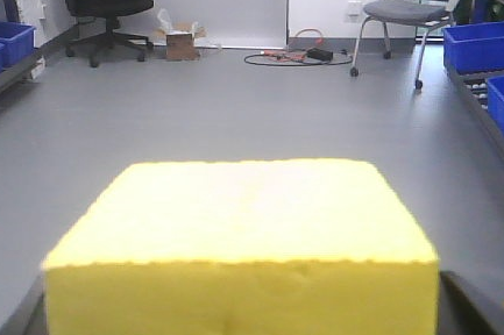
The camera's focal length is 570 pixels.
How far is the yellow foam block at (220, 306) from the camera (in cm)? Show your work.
Physical span ≈ 5.2 cm
Opposite edges: (47, 306), (437, 306)
Apparent span = 437 - 47 = 390 px
Depth = focal length × physical span / apparent span = 570 × 5.2 / 390 = 7.6 cm
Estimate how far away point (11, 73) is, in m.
3.04
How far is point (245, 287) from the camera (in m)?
0.07
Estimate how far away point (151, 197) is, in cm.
9.5
